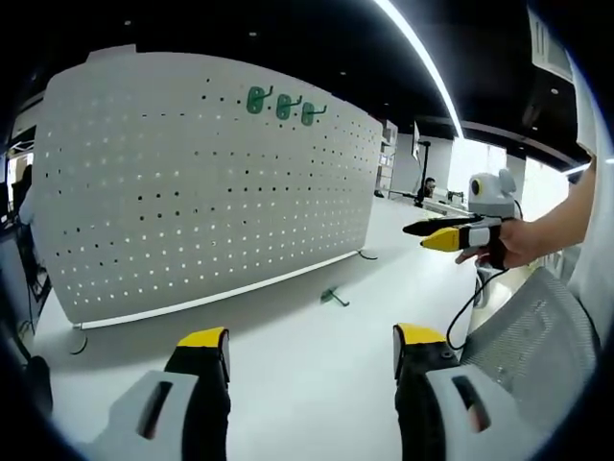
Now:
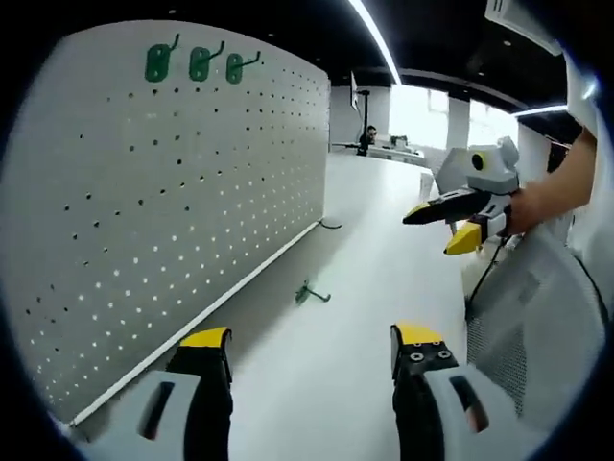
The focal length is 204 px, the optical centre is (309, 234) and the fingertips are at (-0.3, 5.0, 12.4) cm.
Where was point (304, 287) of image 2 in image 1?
[330, 291]
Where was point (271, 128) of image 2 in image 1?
[330, 164]
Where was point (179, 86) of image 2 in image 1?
[269, 121]
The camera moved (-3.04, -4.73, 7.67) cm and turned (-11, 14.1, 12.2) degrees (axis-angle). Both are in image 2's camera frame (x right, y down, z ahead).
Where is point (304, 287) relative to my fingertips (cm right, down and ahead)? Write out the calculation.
Match in image 1: (330, 291)
Lens distortion: small
Corrected for the turn = (330, 291) rotated by (11, -14.1, -12.2) degrees = (287, 250)
Disparity in y = 250 − 287 = -37 px
Pixels from centre = 250 − 234 = 16 px
Depth = (focal length × move down − pixels from centre × move ahead) / disparity = (204 × (-4.73) − 16 × 7.67) / (-37) = (-964.92 − 122.72) / (-37) = -1087.64 / (-37) = 29.4 cm
Right of the camera ≈ -0.8 cm
Down from the camera ≈ 7.8 cm
Offset = (right, down, depth) − fingertips = (-0.8, 7.8, 29.4) − (-0.3, 5.0, 12.4) = (-0.5, 2.8, 17.0) cm
Between the fingers? no
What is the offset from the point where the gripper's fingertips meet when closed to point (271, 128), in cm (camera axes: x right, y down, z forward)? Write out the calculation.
Match in image 1: (330, 164)
Lens distortion: too large to triangulate
Depth ≈ 27.6 cm
Right of the camera ≈ -5.7 cm
Down from the camera ≈ -16.2 cm
Offset = (right, down, depth) − fingertips = (-5.7, -16.2, 27.6) − (-0.3, 5.0, 12.4) = (-5.4, -21.2, 15.2) cm
Between the fingers? no
